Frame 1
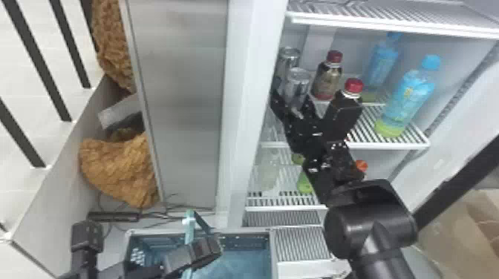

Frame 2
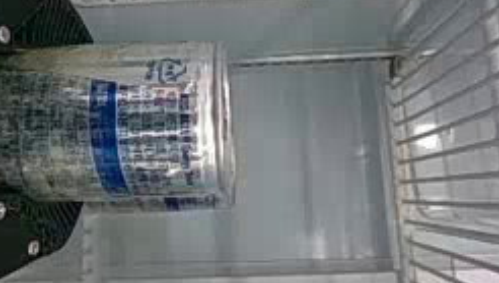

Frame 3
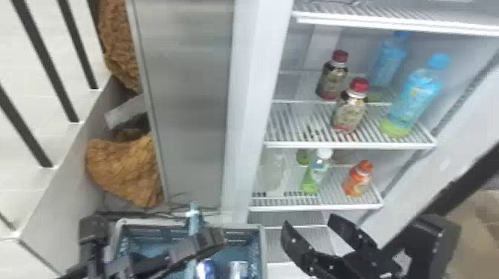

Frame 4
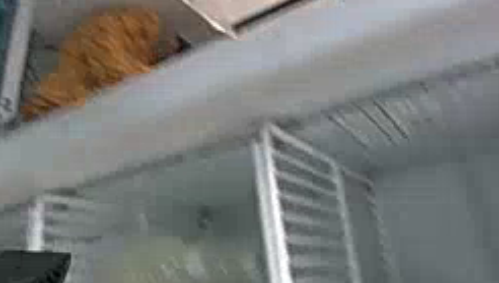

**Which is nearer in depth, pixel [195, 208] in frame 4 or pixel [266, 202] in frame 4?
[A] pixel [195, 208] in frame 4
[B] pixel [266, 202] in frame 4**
B

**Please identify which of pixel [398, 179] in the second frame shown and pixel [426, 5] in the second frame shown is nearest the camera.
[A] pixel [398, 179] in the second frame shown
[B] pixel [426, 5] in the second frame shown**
B

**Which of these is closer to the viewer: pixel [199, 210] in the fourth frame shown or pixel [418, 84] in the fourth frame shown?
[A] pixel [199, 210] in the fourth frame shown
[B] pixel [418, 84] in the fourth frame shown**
B

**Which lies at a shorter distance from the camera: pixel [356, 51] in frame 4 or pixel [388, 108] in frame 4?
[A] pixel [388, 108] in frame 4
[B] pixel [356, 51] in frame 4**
B

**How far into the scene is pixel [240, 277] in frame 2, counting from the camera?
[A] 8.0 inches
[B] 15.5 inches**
B

